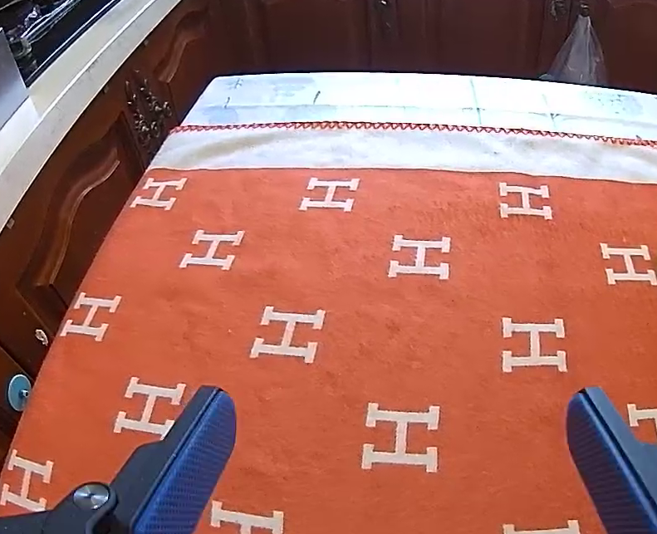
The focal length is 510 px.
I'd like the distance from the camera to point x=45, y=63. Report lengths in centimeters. 54.5 cm
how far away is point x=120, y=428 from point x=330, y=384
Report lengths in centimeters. 15.6 cm
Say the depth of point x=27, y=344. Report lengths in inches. 18.2 in
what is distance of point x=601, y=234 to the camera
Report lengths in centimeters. 39.5 cm
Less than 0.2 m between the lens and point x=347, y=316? no
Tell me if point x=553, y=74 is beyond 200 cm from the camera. no
